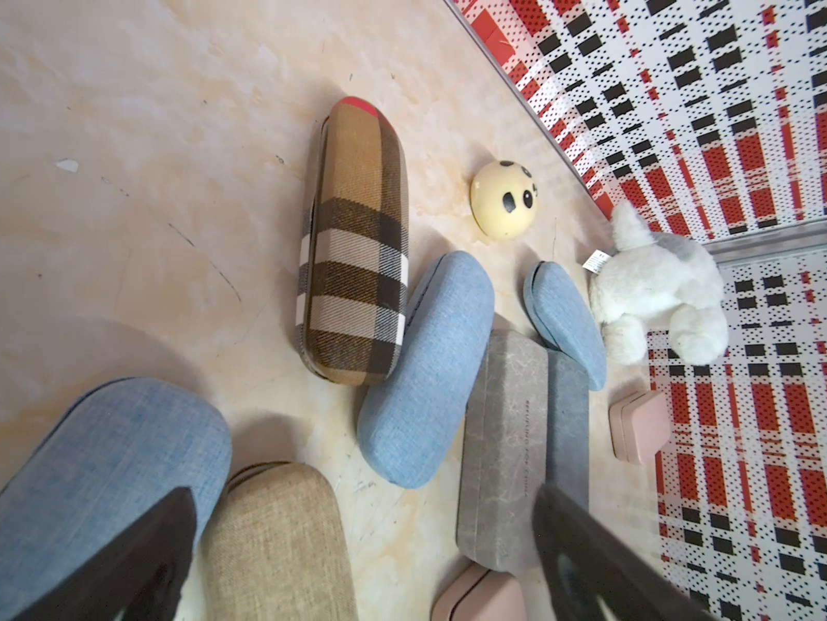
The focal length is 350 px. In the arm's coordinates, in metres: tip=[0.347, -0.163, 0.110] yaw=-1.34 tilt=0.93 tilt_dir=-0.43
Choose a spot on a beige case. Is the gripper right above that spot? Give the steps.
Beige case: pixel (285, 543)
Spot straight below the gripper: (235, 455)
Offset right in the image ~ 0.011 m
Offset up in the image ~ -0.029 m
Image right, in the arm's axes = (cos(yaw), sin(yaw)) = (cos(-1.34), sin(-1.34)) = (0.229, -0.973)
Image up, in the arm's axes = (-sin(yaw), cos(yaw)) = (0.973, 0.229)
Move = offset right * image right + offset up * image up = 0.011 * (0.229, -0.973) + (-0.029) * (0.973, 0.229) = (-0.026, -0.017) m
Goal = tip + move = (0.347, -0.163) + (-0.026, -0.017) = (0.321, -0.180) m
Distance to move = sqrt((-0.026)**2 + (-0.017)**2) = 0.031 m
Lined up (within 0.02 m)? 0.031 >= 0.02, so no
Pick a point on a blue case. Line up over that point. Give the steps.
Blue case: pixel (92, 484)
Spot straight below the gripper: (235, 455)
Offset right in the image ~ -0.056 m
Offset up in the image ~ 0.002 m
Image right, in the arm's axes = (cos(yaw), sin(yaw)) = (cos(-1.34), sin(-1.34)) = (0.229, -0.973)
Image up, in the arm's axes = (-sin(yaw), cos(yaw)) = (0.973, 0.229)
Move = offset right * image right + offset up * image up = -0.056 * (0.229, -0.973) + 0.002 * (0.973, 0.229) = (-0.011, 0.055) m
Goal = tip + move = (0.347, -0.163) + (-0.011, 0.055) = (0.336, -0.108) m
Distance to move = sqrt((-0.011)**2 + 0.055**2) = 0.056 m
Lined up before moving (within 0.02 m)? 0.056 >= 0.02, so no
